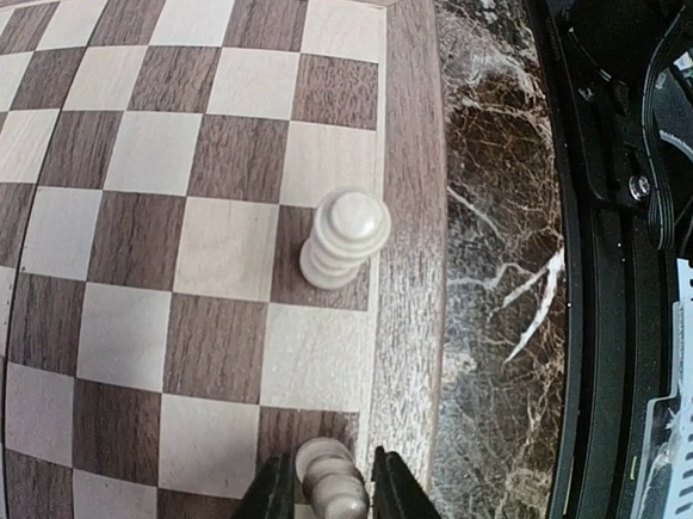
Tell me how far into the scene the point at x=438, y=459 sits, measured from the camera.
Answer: 5.5 in.
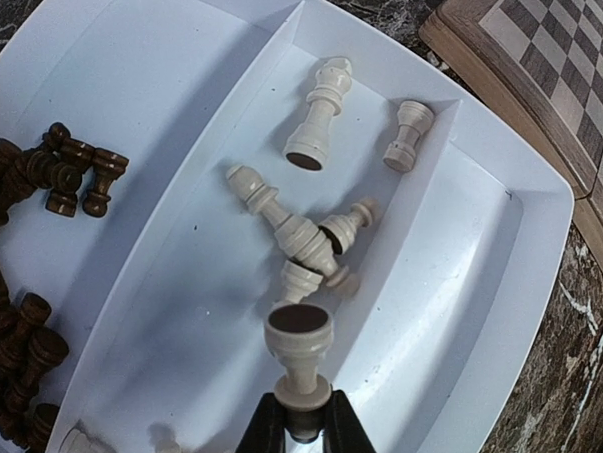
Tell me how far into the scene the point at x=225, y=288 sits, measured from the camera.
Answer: 5.4 in.
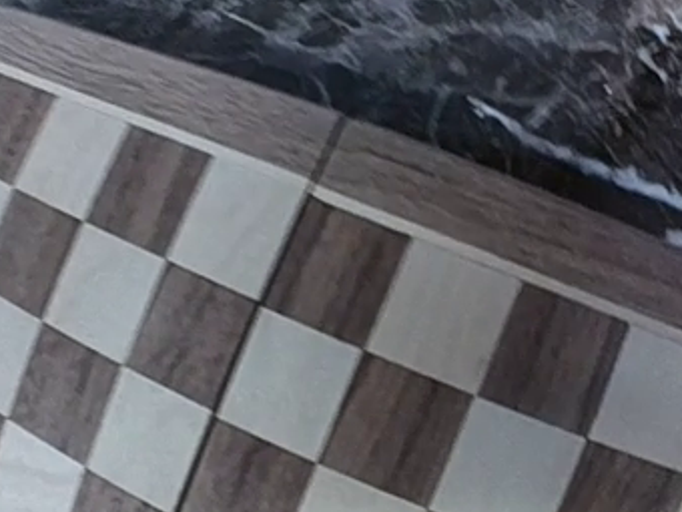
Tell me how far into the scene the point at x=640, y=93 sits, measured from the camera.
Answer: 7.6 in.
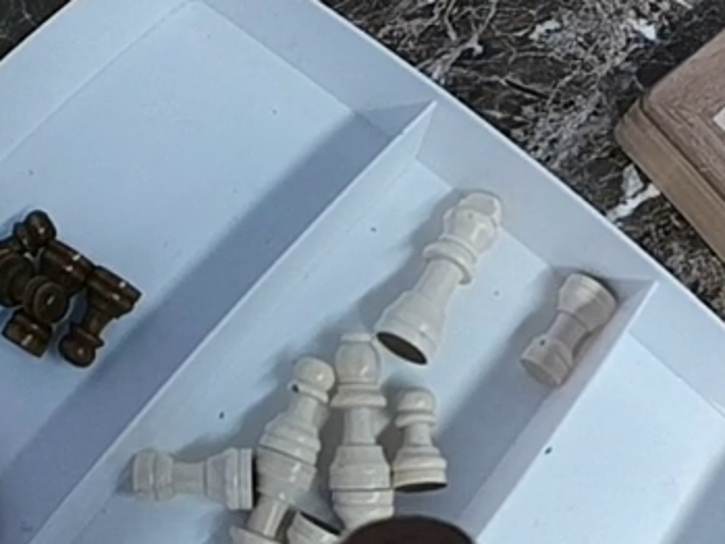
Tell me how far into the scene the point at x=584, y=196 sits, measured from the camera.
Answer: 9.2 in.
